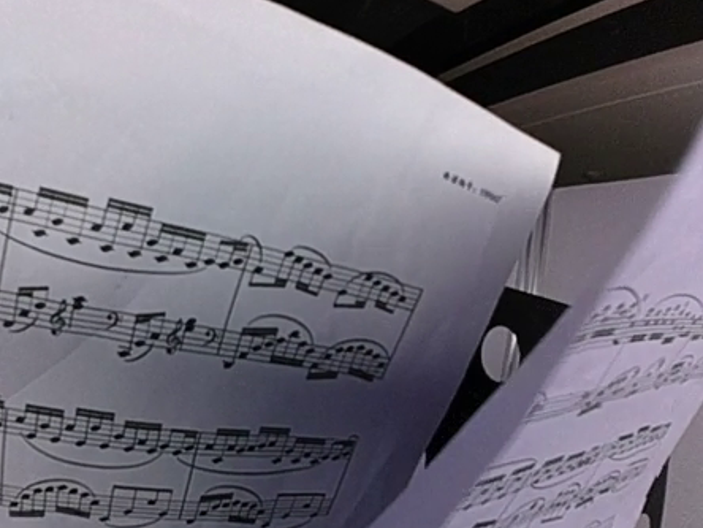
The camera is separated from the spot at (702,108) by 225 centimetres.
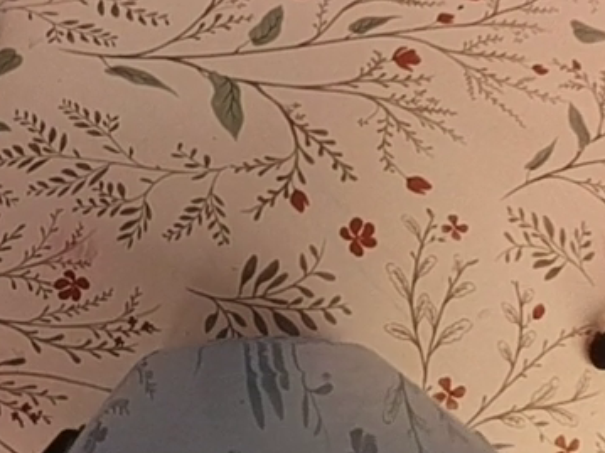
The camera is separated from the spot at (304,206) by 26 centimetres.
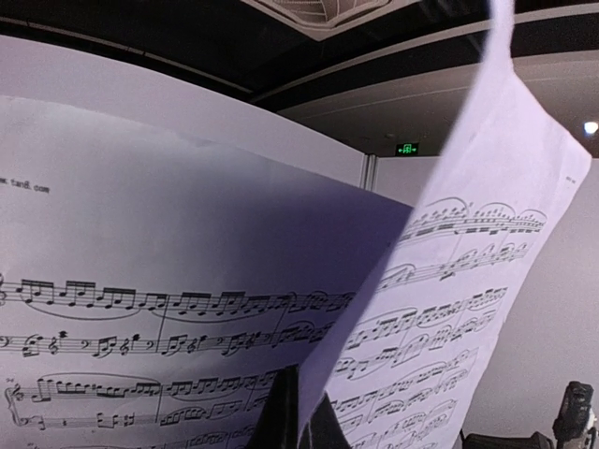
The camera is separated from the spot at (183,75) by 295 centimetres.
